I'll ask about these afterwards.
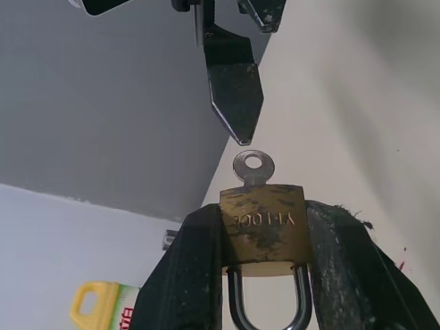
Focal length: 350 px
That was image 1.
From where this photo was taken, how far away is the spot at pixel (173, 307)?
The spot at pixel (173, 307) sits about 60 mm away.
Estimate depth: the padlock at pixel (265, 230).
About 87 mm from the camera.
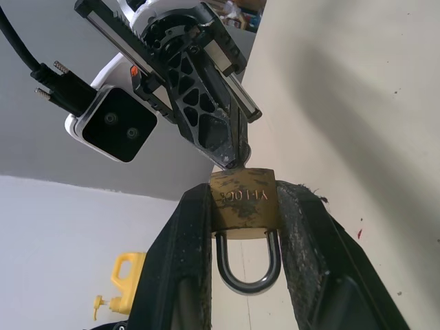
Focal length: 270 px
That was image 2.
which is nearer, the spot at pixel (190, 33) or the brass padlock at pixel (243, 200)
Pretty sure it's the brass padlock at pixel (243, 200).
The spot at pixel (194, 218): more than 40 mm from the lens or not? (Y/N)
Y
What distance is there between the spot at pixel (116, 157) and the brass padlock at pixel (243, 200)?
Just about 122 mm.
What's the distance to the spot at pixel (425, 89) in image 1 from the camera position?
The camera is 187 mm from the spot at pixel (425, 89) in image 1.
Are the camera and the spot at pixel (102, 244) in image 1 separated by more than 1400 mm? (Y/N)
N
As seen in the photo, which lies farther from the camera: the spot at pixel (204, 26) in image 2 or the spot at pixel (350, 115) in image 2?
The spot at pixel (350, 115) in image 2, it's more distant.
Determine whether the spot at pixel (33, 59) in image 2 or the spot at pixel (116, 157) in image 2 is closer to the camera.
The spot at pixel (33, 59) in image 2, by the look of it.
